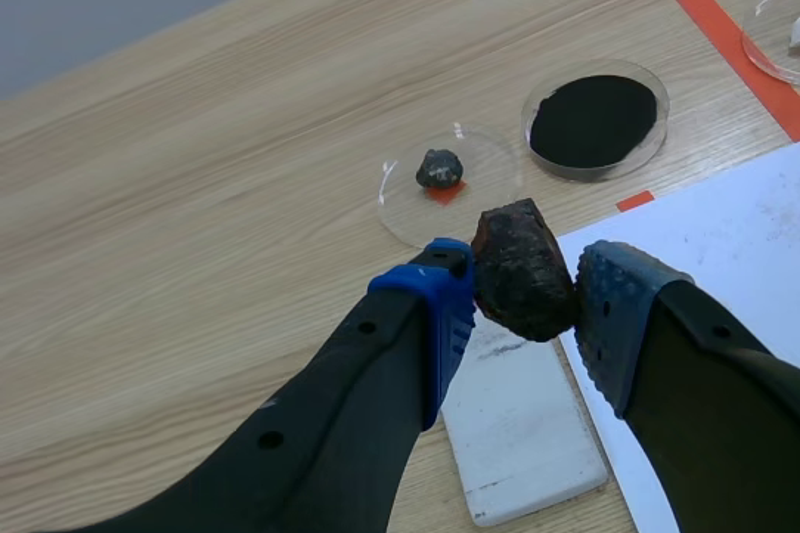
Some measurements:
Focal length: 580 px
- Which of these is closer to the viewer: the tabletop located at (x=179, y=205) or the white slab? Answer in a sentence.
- I'd say the white slab.
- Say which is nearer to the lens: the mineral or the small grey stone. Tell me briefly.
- the mineral
